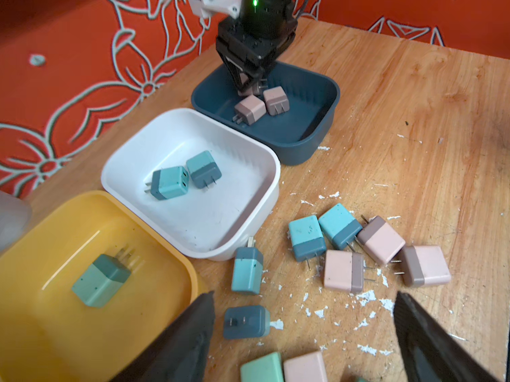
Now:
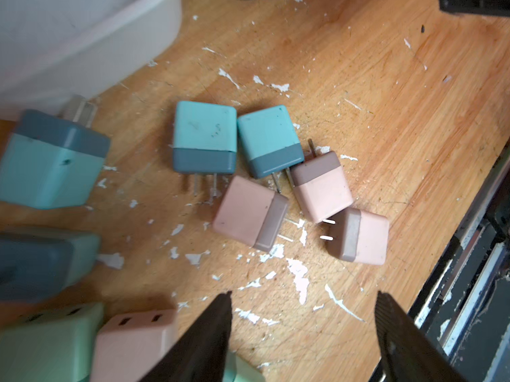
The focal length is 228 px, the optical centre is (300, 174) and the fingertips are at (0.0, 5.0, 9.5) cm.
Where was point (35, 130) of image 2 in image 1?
[242, 255]
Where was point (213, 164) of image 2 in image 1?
[314, 247]
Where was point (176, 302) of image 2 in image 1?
[318, 346]
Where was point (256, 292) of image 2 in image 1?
[367, 329]
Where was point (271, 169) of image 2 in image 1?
[345, 239]
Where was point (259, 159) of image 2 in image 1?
[336, 236]
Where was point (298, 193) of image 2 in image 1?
[366, 249]
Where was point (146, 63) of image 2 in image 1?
[269, 212]
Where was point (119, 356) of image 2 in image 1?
[299, 374]
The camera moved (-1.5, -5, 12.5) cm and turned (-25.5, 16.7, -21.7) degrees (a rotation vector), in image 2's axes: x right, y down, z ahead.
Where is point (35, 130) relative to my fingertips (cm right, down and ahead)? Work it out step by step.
In image 1: (242, 255)
Lens distortion: small
Without the rotation = (242, 255) rotated by (25.5, -16.7, 21.7) degrees = (158, 112)
Parallax in x = 158 - 35 = 123 px
Pixels from centre = 158 - 300 = -142 px
Depth = (focal length · move right - pixels from centre · move ahead) / parallax = (228 · (-1.5) - (-142) · 12.5) / 123 = (-342 - (-1775)) / 123 = 1433 / 123 = 11.7 cm
Right of the camera ≈ -13.7 cm
Down from the camera ≈ -2.1 cm
Offset = (right, down, depth) - fingertips = (-13.7, -2.1, 11.7) - (0.0, 5.0, 9.5) = (-13.7, -7.1, 2.2) cm
Between the fingers? no
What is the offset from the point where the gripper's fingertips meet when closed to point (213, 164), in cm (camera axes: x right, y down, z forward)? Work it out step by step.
In image 1: (314, 247)
Lens distortion: small, but non-square pixels can throw off triangulation
Estimated depth ≈ 15.6 cm
Right of the camera = (x - centre x) · depth / focal length = (213 - 300) · 15.6 / 228 = -6.0 cm
Down from the camera = (y - centre y) · depth / focal length = (164 - 174) · 15.6 / 228 = -0.7 cm
Offset = (right, down, depth) - fingertips = (-6.0, -0.7, 15.6) - (0.0, 5.0, 9.5) = (-6.0, -5.7, 6.1) cm
Between the fingers? no
